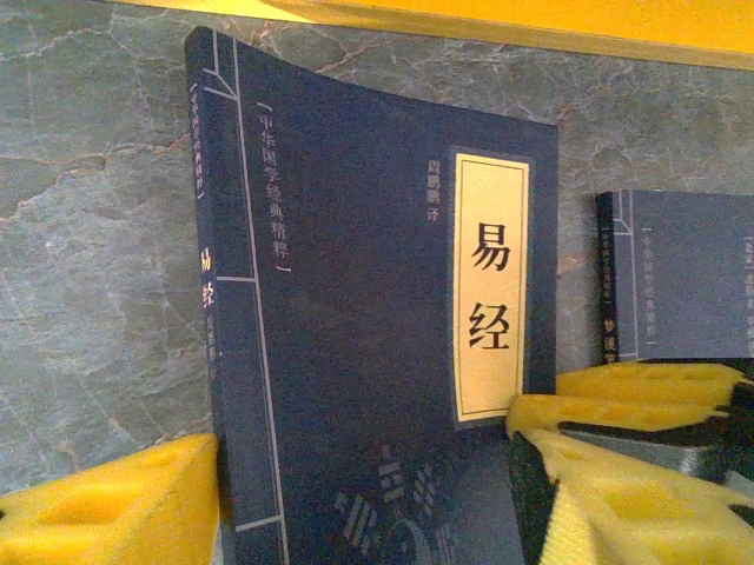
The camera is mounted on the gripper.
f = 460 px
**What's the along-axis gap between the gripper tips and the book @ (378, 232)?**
The forward distance from the fingertips along the tool axis to the book @ (378, 232) is 6.6 cm.

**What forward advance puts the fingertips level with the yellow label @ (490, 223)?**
Measured along the approach axis, the fingertips are short of the yellow label @ (490, 223) by 8.6 cm.

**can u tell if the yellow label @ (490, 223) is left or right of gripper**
Compared with the jaws, the yellow label @ (490, 223) is off to the right.

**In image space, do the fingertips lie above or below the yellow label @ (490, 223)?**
The fingertips appear below the yellow label @ (490, 223) in the photo.

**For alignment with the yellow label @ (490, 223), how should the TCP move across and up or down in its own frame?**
In the end effector's frame, pointing the fingers straight at the yellow label @ (490, 223) calls for a shift of 3.9 cm right and 2.1 cm up.

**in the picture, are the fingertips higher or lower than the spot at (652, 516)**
The fingertips are higher in the picture.

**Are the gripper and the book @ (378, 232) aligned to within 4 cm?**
yes

